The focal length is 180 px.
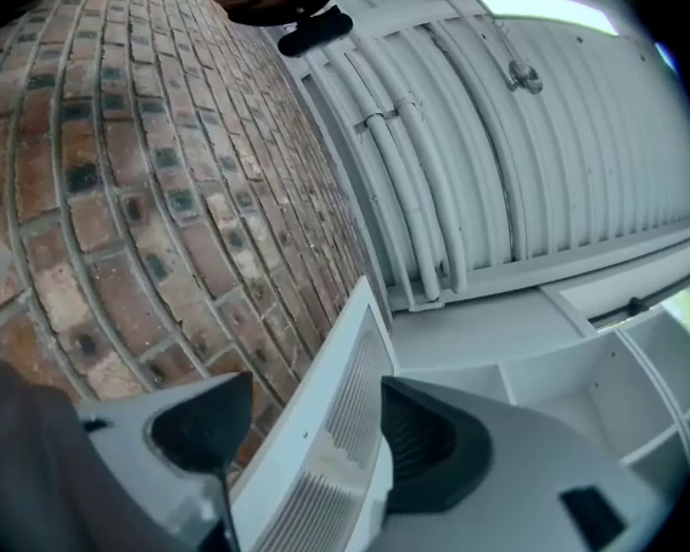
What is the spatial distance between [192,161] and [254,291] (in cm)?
23.7

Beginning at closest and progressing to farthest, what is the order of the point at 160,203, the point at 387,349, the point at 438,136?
1. the point at 160,203
2. the point at 387,349
3. the point at 438,136

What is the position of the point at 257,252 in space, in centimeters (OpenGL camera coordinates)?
(-15.3, 4.3, -30.1)

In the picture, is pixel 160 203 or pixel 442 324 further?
pixel 442 324

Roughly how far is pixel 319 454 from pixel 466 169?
1.48m

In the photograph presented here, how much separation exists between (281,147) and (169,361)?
0.55 metres

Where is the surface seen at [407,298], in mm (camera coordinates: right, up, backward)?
(350, -124, -1014)

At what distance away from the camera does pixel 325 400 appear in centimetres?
18.5

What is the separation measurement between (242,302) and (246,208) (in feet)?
0.56

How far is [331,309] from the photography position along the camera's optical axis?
1.638 ft

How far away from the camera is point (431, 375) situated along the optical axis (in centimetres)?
42.7

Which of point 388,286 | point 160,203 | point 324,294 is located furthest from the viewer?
point 388,286

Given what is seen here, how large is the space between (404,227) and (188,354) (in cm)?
99.9

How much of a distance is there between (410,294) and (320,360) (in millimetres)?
888

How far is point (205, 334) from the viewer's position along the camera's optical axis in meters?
0.19

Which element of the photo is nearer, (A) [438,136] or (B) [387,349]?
(B) [387,349]

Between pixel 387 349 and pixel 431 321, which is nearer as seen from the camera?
pixel 387 349

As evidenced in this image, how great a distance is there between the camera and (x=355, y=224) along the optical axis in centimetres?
89.2

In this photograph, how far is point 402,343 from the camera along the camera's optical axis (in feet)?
3.33

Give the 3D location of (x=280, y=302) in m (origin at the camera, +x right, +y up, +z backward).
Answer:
(-0.120, -0.049, -0.328)

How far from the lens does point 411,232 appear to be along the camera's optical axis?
884 mm

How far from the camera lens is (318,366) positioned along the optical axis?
19.3 cm

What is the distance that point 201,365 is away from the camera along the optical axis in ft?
0.56
